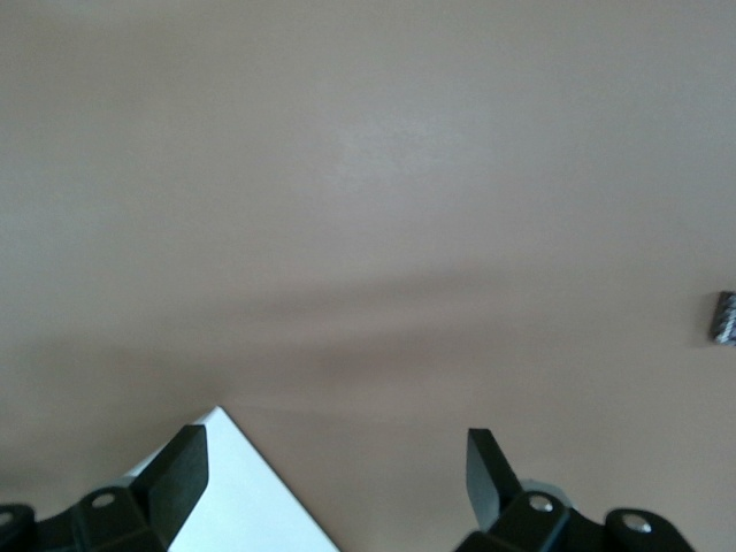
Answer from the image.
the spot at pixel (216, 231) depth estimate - 54.4 centimeters
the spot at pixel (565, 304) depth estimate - 54.0 centimeters
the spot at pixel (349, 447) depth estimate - 58.3 centimeters
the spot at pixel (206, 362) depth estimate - 57.2 centimeters
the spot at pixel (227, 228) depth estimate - 54.2 centimeters
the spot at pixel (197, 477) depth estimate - 14.0 centimeters
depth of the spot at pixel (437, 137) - 51.5 centimeters
